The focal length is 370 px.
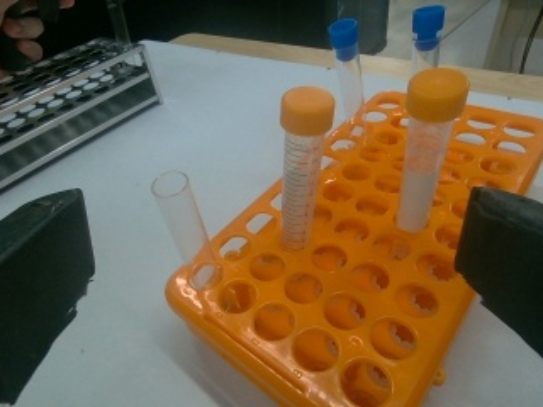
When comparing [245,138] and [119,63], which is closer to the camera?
[245,138]

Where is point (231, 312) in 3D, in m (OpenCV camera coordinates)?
(-0.020, 0.053, 0.177)

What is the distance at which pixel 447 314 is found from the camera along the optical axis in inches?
6.33

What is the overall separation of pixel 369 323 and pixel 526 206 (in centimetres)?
10.0

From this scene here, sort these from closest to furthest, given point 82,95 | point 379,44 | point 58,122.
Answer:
1. point 58,122
2. point 82,95
3. point 379,44

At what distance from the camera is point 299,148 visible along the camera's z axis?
15.1cm

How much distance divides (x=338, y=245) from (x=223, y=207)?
0.131 m

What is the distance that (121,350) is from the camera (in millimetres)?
215

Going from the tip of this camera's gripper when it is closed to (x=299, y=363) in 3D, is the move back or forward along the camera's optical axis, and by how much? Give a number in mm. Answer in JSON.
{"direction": "forward", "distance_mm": 38}

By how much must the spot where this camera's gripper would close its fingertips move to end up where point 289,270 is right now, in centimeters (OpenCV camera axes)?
(0.7, 2.7, 7.3)

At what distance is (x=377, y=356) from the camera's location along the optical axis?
15.0 centimetres

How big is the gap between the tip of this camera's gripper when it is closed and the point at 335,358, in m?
0.077

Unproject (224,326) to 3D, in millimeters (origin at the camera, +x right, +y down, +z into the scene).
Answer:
(-21, 56, 166)

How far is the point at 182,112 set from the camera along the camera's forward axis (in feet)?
1.427

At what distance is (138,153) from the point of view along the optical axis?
37.8cm

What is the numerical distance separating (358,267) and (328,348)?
0.145 feet

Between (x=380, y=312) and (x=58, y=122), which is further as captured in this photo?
(x=58, y=122)

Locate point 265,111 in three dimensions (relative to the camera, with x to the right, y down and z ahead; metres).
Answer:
(-0.007, -0.103, 0.413)

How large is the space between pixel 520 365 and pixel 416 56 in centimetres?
17.2

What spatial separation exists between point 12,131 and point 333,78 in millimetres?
359

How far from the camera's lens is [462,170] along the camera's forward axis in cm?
22.8

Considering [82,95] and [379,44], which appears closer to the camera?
[82,95]

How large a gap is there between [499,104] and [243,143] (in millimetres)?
249

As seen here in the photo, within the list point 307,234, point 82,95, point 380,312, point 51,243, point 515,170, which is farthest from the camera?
point 82,95

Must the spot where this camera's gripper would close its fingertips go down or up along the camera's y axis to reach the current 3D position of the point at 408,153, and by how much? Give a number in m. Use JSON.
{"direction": "up", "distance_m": 0.028}

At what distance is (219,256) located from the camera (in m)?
0.197

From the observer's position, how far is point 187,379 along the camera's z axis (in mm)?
199
